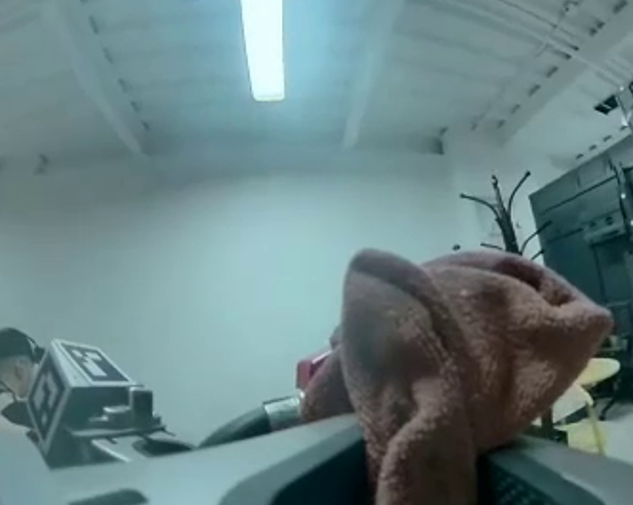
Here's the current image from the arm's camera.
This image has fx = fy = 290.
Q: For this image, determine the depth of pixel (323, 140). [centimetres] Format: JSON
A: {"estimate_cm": 252.4}
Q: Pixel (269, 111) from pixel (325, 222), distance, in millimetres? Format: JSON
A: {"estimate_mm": 987}
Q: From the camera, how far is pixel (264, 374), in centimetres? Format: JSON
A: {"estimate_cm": 200.2}
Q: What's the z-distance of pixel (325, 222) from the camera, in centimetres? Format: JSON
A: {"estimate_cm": 230.6}
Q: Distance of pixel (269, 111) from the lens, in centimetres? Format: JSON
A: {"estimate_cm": 227.8}
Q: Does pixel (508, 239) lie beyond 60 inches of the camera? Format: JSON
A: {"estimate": false}
